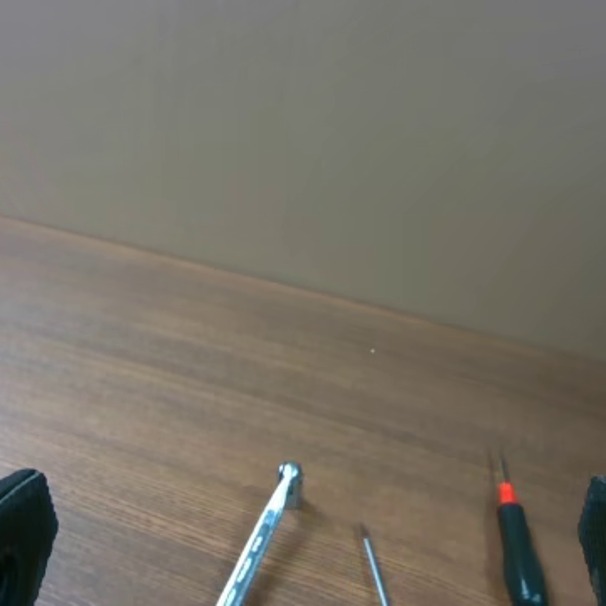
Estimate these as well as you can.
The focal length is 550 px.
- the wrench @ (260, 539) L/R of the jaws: left
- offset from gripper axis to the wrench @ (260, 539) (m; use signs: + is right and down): (-0.03, 0.17)
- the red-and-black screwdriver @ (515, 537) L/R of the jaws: right
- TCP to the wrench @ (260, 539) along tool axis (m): 0.15
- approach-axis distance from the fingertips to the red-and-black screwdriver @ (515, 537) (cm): 17
